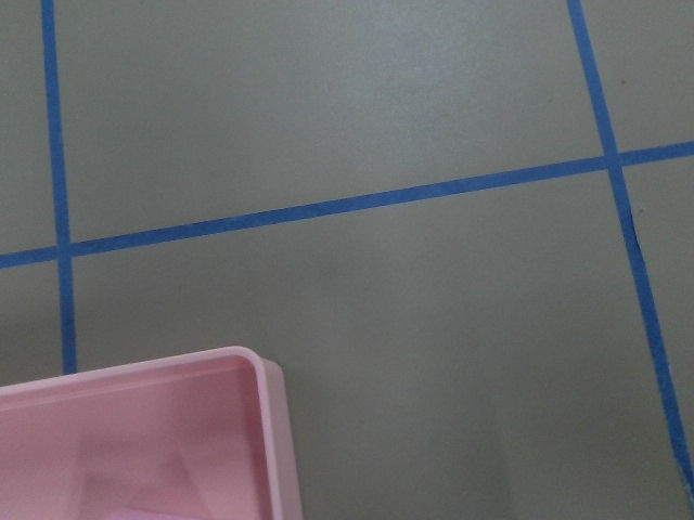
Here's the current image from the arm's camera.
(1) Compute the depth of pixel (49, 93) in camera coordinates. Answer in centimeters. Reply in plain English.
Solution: From the viewpoint of this photo, pixel (49, 93) is 38.1 centimetres away.
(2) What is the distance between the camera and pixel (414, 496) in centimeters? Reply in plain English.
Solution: Looking through the camera, pixel (414, 496) is about 32.6 centimetres away.
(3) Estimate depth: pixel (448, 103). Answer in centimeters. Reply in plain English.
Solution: Pixel (448, 103) appears at a camera distance of 36.6 centimetres.
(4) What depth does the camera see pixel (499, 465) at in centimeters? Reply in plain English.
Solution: Measured from the camera, pixel (499, 465) is 32.8 centimetres away.
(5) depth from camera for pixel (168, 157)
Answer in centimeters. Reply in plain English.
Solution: Pixel (168, 157) sits 36.9 centimetres from the camera.
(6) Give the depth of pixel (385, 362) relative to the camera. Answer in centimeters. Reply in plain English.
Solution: Along the camera's viewing axis, pixel (385, 362) is 34.0 centimetres out.
